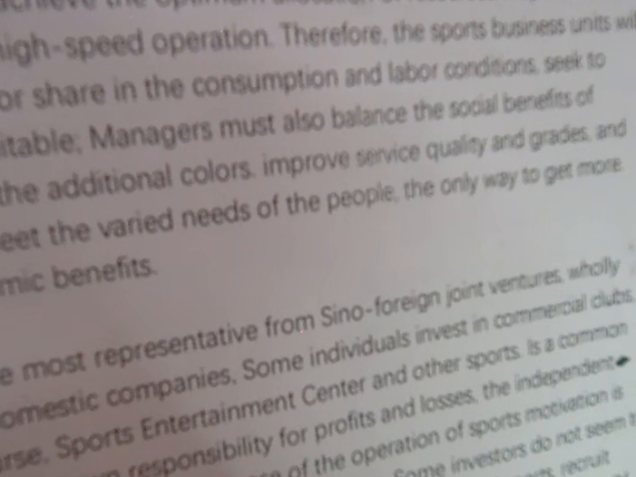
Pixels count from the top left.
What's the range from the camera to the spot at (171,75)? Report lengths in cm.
Approx. 8.4 centimetres
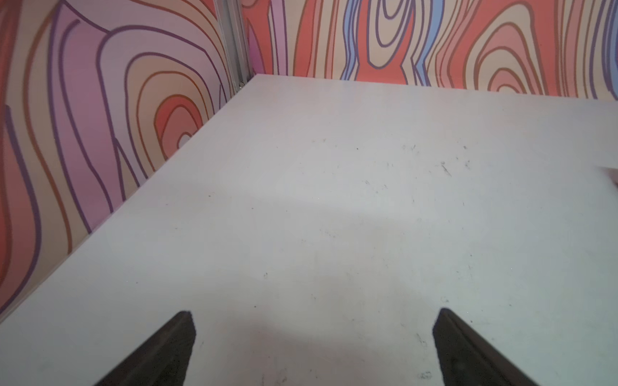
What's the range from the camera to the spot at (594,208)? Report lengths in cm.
Approx. 21.4 centimetres
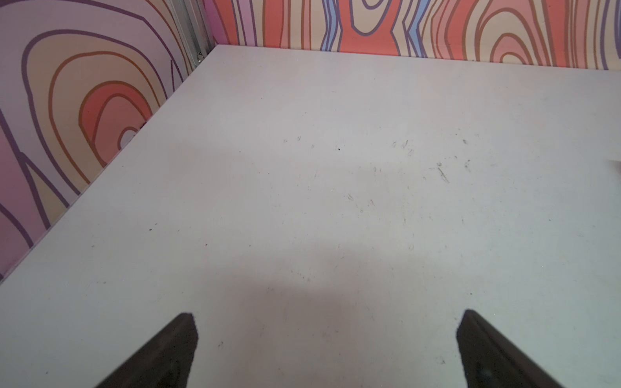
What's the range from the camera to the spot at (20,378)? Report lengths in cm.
Approx. 15.9 centimetres
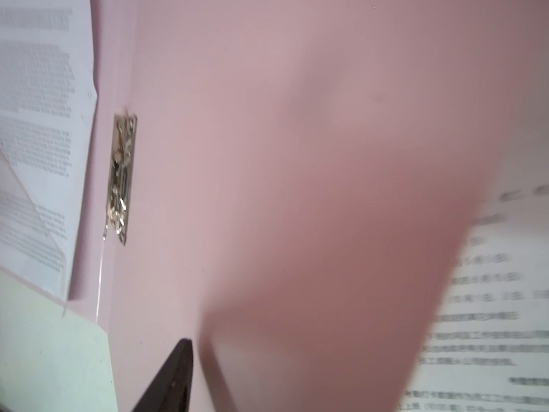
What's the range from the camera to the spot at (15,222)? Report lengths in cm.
Approx. 27.5 centimetres
